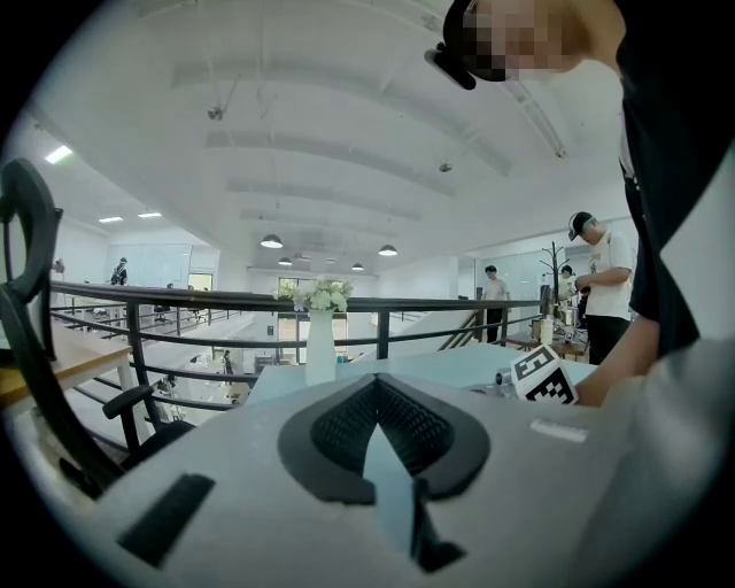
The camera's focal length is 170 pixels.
Question: How far from the camera would you say pixel (280, 200) is, in feet?
Answer: about 12.9 feet

Question: Is the dark railing at (229, 302) less than 0.9 feet out from the lens? Answer yes or no.
Answer: no

Question: I'd like the distance from the camera to pixel (315, 345). I need it in feet.
Answer: about 1.6 feet

Question: Depth reading at pixel (236, 223), in feet?
Answer: about 13.4 feet

Question: From the camera's viewpoint, is pixel (241, 229) closer in than pixel (392, 182)? Answer yes or no.
Answer: no

